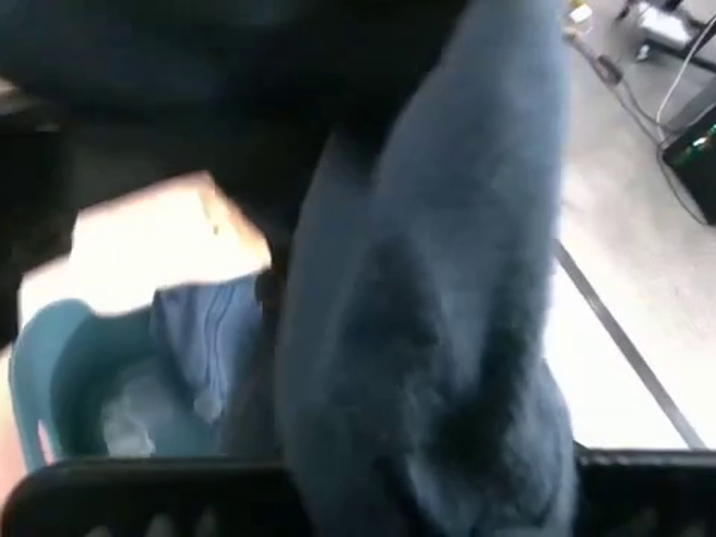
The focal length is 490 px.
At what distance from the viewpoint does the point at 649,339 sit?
1.810m

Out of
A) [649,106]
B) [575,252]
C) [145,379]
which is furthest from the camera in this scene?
[649,106]

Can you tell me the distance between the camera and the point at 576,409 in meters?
1.549

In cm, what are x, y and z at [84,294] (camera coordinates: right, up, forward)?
(-23.5, -2.2, 41.0)

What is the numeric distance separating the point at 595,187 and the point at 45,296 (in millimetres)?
2292

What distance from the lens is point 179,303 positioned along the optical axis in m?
0.300

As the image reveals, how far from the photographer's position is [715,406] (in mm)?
1730

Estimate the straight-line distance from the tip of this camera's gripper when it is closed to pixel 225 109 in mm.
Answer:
63

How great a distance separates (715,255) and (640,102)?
3.302 ft

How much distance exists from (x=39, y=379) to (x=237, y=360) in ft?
0.377

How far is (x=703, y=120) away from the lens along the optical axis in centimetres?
232.1

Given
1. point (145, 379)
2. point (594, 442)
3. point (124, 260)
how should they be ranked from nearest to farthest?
point (145, 379) → point (124, 260) → point (594, 442)

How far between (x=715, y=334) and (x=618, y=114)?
1294 mm

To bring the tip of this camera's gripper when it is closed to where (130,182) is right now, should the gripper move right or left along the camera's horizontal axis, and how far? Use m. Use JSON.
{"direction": "left", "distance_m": 0.053}

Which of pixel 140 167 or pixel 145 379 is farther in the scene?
pixel 145 379

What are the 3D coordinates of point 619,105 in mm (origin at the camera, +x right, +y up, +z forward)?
(1444, 902, 2654)

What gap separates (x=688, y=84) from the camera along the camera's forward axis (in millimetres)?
2826

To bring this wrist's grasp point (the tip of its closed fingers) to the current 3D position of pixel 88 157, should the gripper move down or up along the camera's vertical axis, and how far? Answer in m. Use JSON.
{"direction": "up", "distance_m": 0.039}

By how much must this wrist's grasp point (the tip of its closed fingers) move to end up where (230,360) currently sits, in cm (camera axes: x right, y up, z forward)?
(-8.8, -3.7, 18.6)

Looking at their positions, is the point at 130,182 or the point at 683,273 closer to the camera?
the point at 130,182

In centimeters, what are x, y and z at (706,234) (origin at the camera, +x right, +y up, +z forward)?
(164.1, 15.8, 226.2)

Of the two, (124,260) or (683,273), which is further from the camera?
(683,273)

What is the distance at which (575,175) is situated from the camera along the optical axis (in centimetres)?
221.2

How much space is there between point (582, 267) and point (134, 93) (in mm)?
2052

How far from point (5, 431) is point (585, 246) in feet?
6.658

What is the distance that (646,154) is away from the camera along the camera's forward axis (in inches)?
97.49

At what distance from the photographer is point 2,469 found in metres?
0.330
